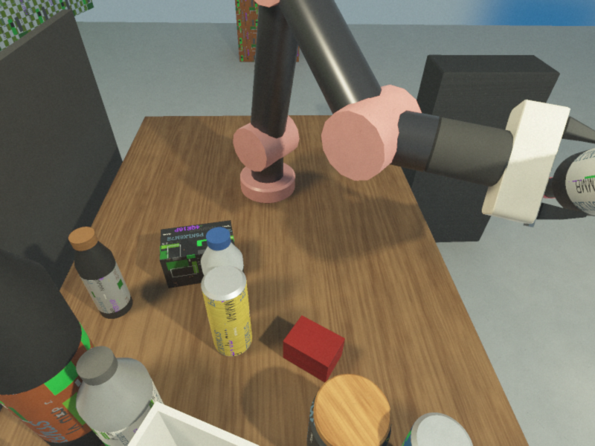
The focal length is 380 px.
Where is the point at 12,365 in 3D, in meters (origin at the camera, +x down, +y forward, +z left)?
(0.114, 0.306, 0.227)

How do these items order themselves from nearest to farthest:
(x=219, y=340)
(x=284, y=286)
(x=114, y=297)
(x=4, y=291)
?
(x=4, y=291)
(x=219, y=340)
(x=114, y=297)
(x=284, y=286)

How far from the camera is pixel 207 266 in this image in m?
0.499

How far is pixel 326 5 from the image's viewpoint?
47.0 centimetres

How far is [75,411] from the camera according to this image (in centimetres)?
38.3

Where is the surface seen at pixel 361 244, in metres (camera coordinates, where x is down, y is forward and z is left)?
(0.039, 0.691, -0.116)

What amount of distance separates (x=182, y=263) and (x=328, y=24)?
384 millimetres

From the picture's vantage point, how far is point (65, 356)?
0.345 m

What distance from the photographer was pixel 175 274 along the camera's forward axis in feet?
1.939

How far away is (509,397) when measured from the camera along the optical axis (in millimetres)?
1240

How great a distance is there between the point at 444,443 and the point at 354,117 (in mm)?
323

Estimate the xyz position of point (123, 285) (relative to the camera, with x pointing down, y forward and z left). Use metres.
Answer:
(0.090, 0.552, 0.250)

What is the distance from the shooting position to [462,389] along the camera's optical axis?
50.0cm

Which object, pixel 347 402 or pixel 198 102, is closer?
pixel 347 402

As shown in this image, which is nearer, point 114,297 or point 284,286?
point 114,297

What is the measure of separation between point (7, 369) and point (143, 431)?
0.123 meters

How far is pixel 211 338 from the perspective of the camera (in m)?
0.545

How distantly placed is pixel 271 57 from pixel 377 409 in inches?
19.45

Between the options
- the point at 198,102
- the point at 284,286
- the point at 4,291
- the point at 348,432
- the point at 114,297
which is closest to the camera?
the point at 4,291

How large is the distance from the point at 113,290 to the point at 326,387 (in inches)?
12.82

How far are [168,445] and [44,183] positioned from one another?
1.905ft

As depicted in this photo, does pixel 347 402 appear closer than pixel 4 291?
No

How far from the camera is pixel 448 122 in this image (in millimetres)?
428
